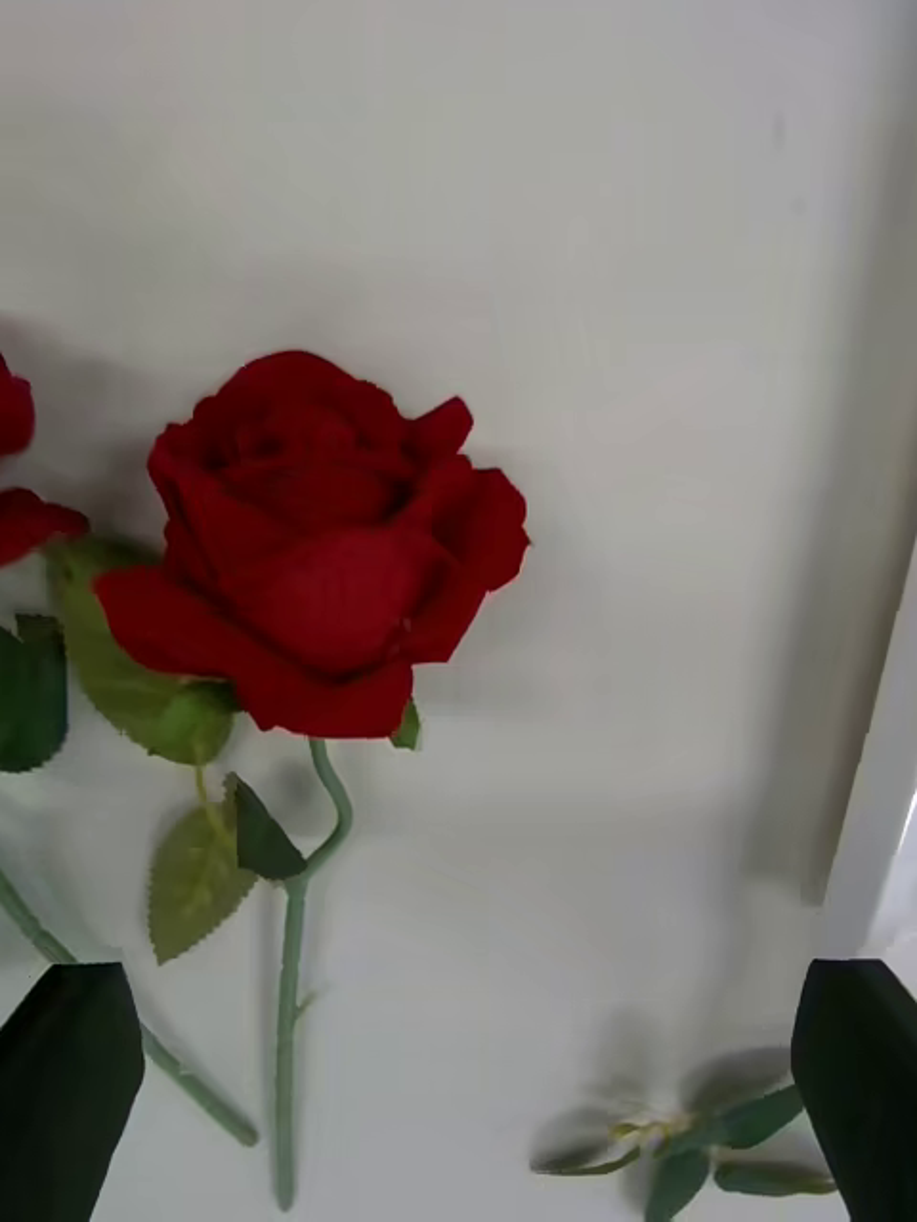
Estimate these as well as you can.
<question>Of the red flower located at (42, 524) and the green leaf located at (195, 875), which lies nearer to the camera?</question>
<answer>the red flower</answer>
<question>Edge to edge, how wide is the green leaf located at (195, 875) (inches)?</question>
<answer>roughly 1.2 inches</answer>
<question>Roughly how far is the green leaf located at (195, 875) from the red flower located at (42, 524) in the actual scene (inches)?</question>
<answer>roughly 4.5 inches</answer>
